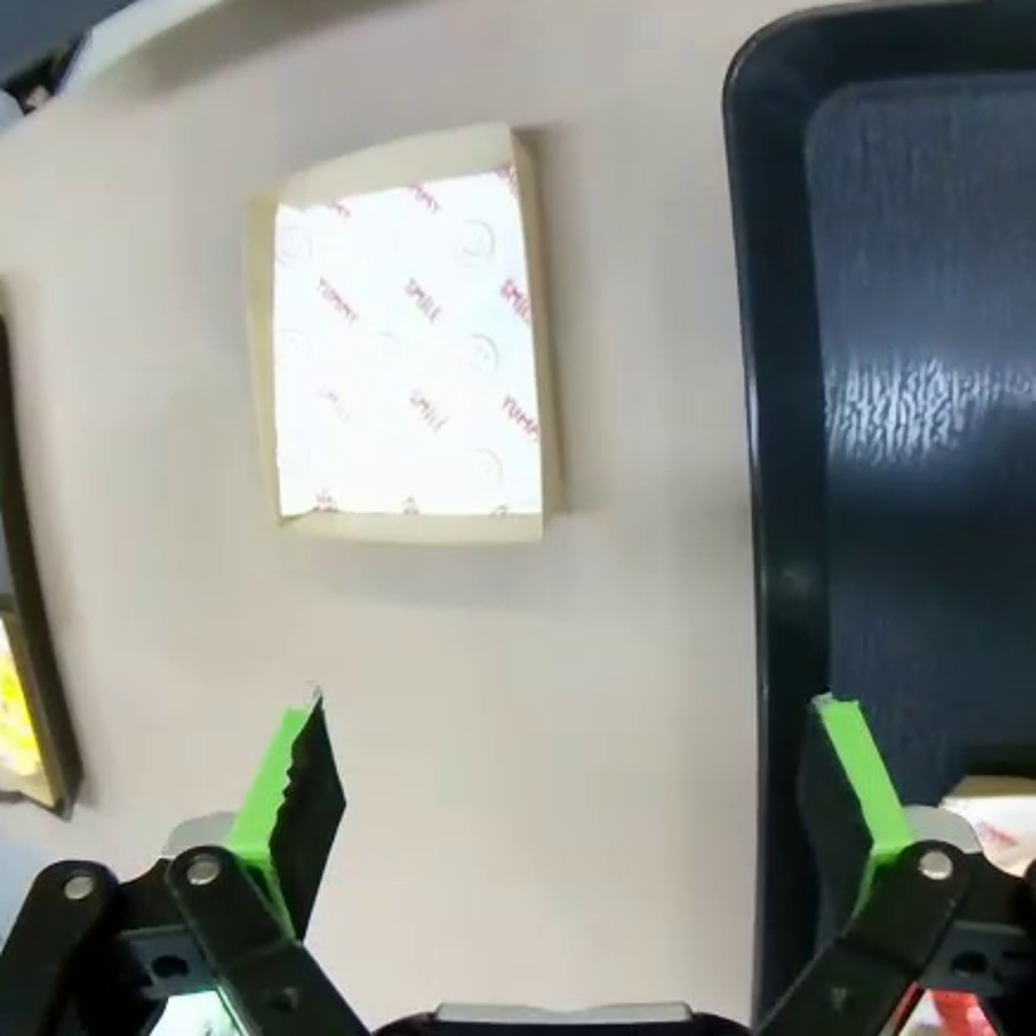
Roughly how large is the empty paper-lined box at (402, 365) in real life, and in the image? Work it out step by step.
Physical size ≈ 15.3 cm
Endpoints: (383, 145), (419, 544)
Size in the image = √((419 - 383)² + (544 - 145)²) = 401 px
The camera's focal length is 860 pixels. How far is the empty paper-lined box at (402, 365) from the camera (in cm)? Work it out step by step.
Depth = focal length · physical size / size in the image = 860 · 15.3 / 401 = 32.8 cm
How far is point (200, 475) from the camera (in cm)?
40.4
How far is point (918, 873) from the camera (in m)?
0.085
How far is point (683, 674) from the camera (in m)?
0.302
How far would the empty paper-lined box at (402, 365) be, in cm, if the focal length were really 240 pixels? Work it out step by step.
Depth = focal length · physical size / size in the image = 240 · 15.3 / 401 = 9.2 cm
